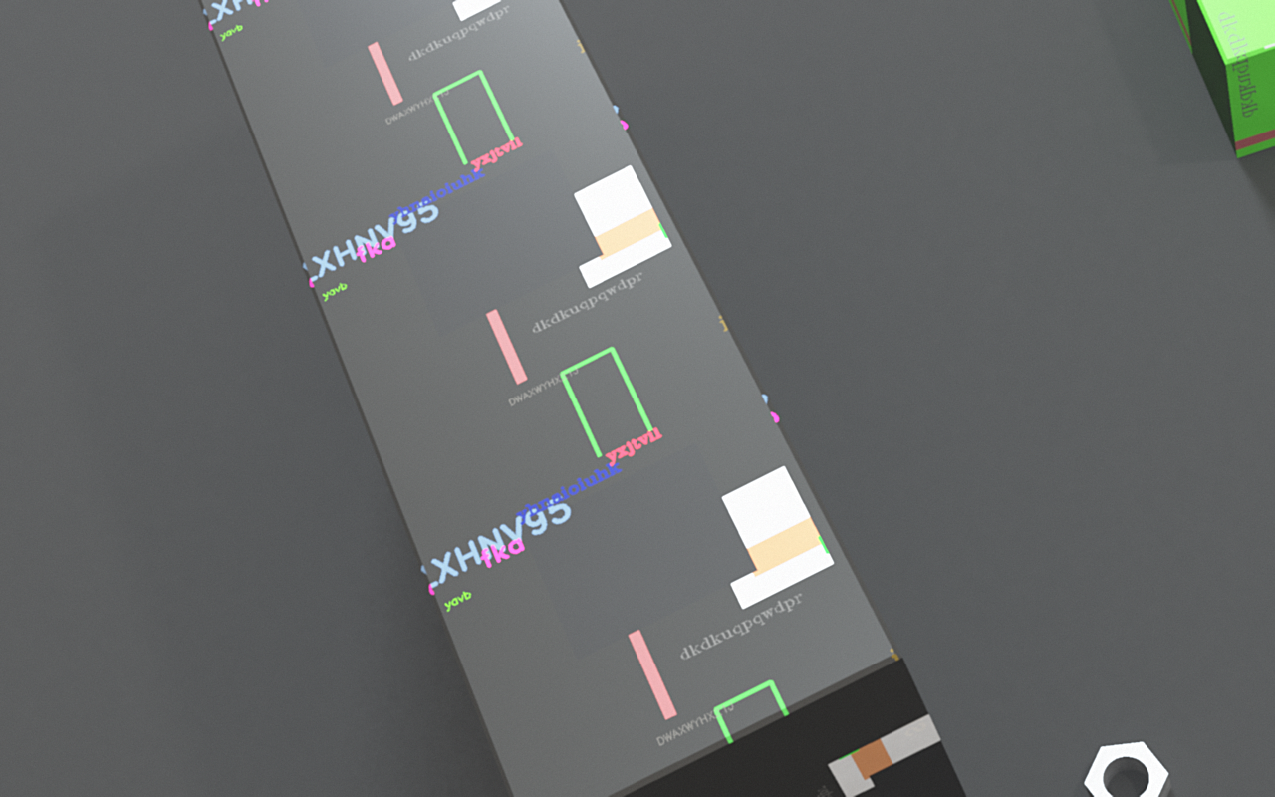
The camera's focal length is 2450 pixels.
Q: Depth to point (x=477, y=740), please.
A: I'd estimate 606 millimeters.
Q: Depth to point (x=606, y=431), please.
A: Looks like 409 millimeters.
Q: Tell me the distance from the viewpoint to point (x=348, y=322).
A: Point (x=348, y=322) sits about 436 millimeters away.
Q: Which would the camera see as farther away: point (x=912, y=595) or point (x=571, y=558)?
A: The more distant is point (x=912, y=595).
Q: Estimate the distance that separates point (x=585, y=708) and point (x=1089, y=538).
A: Straight line: 234 millimeters.
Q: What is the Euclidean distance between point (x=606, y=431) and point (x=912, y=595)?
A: Best guess: 202 millimeters.
